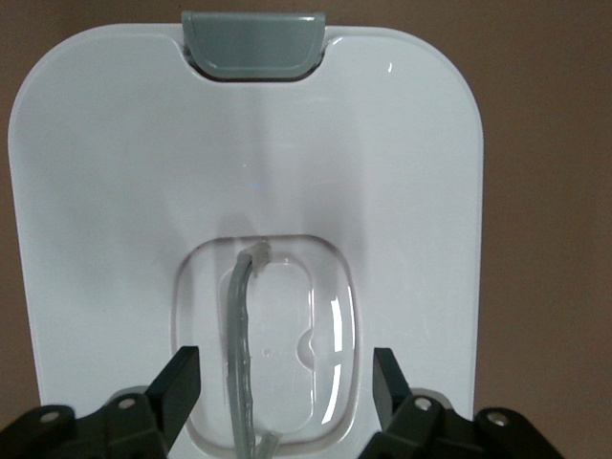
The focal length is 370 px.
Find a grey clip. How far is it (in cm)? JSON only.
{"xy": [230, 45], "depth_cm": 16.4}
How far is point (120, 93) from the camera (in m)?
0.165
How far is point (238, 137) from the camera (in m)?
0.174
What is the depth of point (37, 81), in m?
0.162
